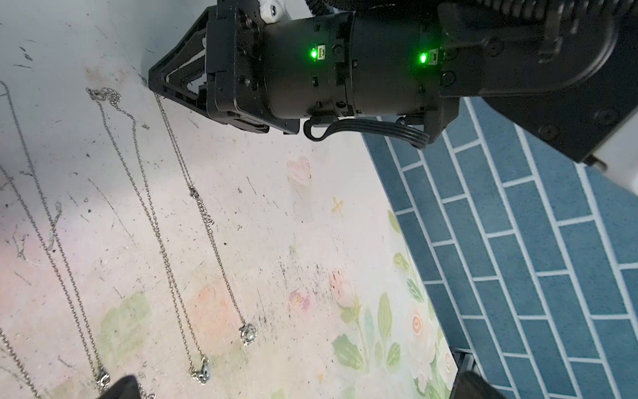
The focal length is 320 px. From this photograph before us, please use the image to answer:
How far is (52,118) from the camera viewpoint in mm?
190

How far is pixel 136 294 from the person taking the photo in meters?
0.204

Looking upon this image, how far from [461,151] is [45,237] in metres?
0.456

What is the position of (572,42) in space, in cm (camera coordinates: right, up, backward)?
(7.9, 4.6, -10.6)

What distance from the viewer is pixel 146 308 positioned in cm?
20.8

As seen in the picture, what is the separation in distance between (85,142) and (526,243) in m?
0.506

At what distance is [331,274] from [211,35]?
0.251 metres

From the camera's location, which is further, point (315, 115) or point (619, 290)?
point (619, 290)

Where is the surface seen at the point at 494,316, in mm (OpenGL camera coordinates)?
(267, -167, -513)

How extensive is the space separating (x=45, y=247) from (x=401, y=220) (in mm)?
469

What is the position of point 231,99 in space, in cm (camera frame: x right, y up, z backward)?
(-4.7, 4.9, -16.5)

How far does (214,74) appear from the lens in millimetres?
169

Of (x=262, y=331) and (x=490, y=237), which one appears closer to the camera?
(x=262, y=331)

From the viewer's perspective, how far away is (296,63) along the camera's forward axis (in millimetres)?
164

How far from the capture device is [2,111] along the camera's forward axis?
173 millimetres

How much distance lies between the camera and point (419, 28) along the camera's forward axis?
0.455 ft

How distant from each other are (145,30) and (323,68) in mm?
182

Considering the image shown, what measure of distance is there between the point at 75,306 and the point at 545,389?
0.620m

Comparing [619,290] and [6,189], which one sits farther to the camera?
[619,290]

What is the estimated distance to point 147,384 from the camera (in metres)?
0.199

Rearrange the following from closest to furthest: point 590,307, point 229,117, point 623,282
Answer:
1. point 229,117
2. point 623,282
3. point 590,307

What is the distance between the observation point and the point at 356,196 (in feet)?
1.368

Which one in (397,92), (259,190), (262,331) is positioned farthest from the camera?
(259,190)
